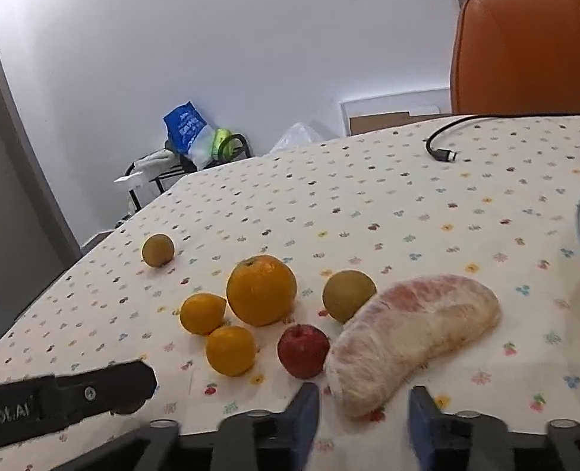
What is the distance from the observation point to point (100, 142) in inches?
92.82

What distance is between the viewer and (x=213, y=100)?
1.948 metres

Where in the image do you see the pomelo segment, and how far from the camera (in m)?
(412, 333), 0.181 m

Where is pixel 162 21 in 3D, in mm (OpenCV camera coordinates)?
(-617, -993, 1835)

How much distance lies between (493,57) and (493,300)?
40.9 cm

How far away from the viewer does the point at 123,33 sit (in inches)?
76.43

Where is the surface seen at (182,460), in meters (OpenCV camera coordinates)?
(-0.025, 0.047, 0.085)

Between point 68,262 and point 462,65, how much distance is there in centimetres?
277.9

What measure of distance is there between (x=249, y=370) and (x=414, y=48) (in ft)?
5.158

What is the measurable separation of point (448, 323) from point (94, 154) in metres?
2.610

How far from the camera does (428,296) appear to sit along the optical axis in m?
0.192

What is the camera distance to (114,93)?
7.050 ft

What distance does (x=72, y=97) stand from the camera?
7.467 ft

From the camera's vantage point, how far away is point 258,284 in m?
0.231

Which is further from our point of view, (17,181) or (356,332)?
(17,181)

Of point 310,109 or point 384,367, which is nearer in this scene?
point 384,367

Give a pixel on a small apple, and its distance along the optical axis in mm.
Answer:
[303,351], 192 mm

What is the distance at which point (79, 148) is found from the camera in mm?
2448

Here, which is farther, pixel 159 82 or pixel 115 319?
pixel 159 82
